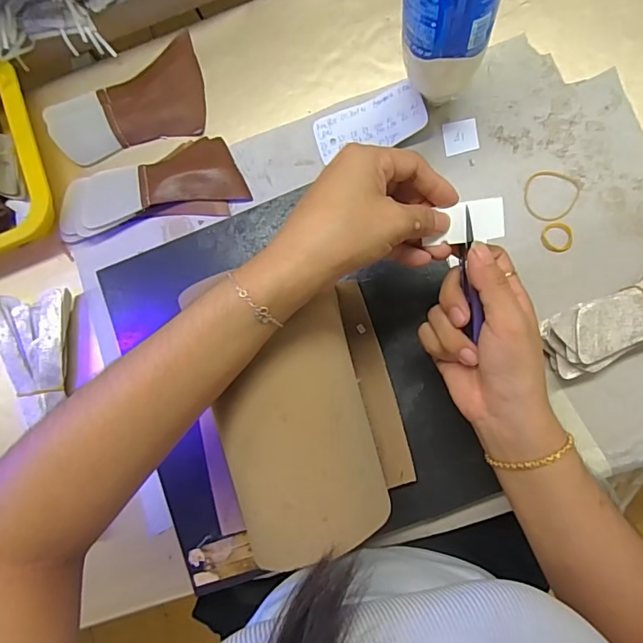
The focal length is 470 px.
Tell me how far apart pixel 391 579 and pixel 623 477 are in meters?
0.358

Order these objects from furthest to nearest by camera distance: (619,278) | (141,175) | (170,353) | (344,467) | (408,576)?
1. (141,175)
2. (619,278)
3. (408,576)
4. (344,467)
5. (170,353)

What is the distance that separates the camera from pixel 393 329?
0.405m

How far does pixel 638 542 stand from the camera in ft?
1.021

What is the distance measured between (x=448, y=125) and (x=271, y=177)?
172 mm

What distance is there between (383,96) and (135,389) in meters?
0.350

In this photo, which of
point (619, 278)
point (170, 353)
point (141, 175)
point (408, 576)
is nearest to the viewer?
point (170, 353)

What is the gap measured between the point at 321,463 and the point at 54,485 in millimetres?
139

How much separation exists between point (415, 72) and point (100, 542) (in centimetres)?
50.5

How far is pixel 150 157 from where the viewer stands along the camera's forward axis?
46.5 cm

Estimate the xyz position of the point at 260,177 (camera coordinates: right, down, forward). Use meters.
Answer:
(-0.059, -0.139, 0.455)

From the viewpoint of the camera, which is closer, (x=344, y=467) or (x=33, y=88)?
(x=344, y=467)

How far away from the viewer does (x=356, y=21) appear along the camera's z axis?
1.502 ft

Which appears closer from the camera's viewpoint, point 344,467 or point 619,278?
point 344,467

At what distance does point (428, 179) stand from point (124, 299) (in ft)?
0.997

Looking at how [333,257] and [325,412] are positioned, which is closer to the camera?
[333,257]

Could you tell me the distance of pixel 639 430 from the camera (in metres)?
0.390

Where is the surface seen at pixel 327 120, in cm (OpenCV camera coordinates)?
(0.6, -19.2, 45.0)

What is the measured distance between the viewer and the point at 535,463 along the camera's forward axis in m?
0.308

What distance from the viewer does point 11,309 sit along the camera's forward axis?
0.441m

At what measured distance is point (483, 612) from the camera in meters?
0.247

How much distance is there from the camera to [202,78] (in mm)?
473

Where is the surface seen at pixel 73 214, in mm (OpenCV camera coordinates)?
(-241, -105, 463)
